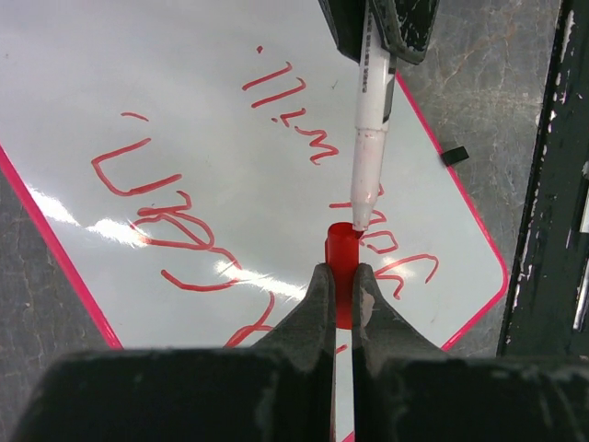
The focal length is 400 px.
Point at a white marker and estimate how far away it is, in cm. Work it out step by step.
Position in the image: (375, 66)
Edge pixels: (360, 230), (380, 37)
Size in pixels = √((380 − 360)² + (230 − 37)²) = 194 px
Physical size ≈ 5.4 cm
Distance = focal length × physical size ÷ size in pixels = 400 × 5.4 ÷ 194 = 11.1 cm
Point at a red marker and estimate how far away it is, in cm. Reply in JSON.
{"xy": [340, 246], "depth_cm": 13.5}
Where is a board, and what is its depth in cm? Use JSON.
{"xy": [162, 110], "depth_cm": 26.5}
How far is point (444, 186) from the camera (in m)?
0.363
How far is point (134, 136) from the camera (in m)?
0.254
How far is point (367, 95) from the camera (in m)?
0.107
